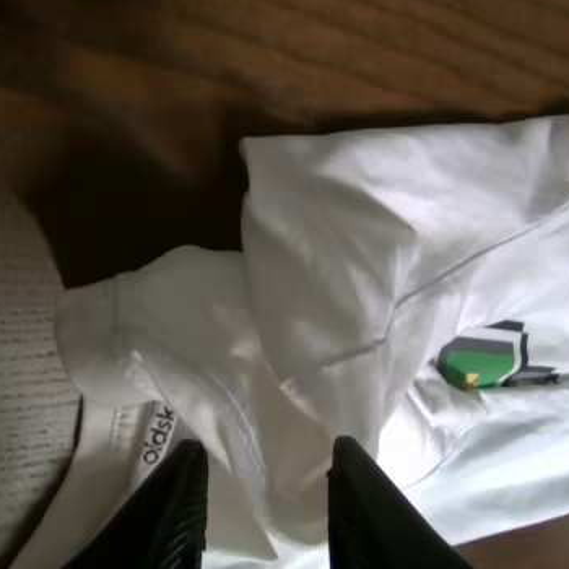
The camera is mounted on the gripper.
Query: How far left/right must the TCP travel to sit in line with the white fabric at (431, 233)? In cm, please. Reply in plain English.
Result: The left-right offset of the white fabric at (431, 233) with respect to the end effector is 7.1 cm to the right.
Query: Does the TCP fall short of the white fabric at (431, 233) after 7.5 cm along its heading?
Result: Yes
